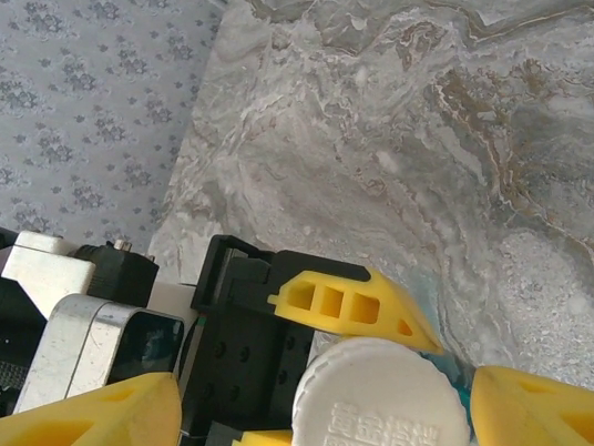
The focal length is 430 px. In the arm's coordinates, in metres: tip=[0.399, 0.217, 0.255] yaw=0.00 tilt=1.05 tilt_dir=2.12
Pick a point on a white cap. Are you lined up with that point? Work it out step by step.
White cap: at (379, 421)
Spot straight below the gripper: (355, 391)
Offset right in the picture ≈ 0.003 m
Offset up in the picture ≈ -0.006 m
Picture right, in the arm's axes = (cos(yaw), sin(yaw)) = (cos(0.00), sin(0.00)) = (1.000, 0.000)
Picture up, in the arm's axes = (-sin(yaw), cos(yaw)) = (0.000, 1.000)
Move = offset right * picture right + offset up * picture up = 0.003 * (1.000, 0.000) + (-0.006) * (0.000, 1.000) = (0.003, -0.006) m
Target = tip + move = (0.399, 0.217) + (0.003, -0.006) = (0.402, 0.211) m
Length of the move = sqrt(0.003^2 + (-0.006)^2) = 0.007 m
Lined up (within 0.02 m)? 0.007 < 0.02, so yes
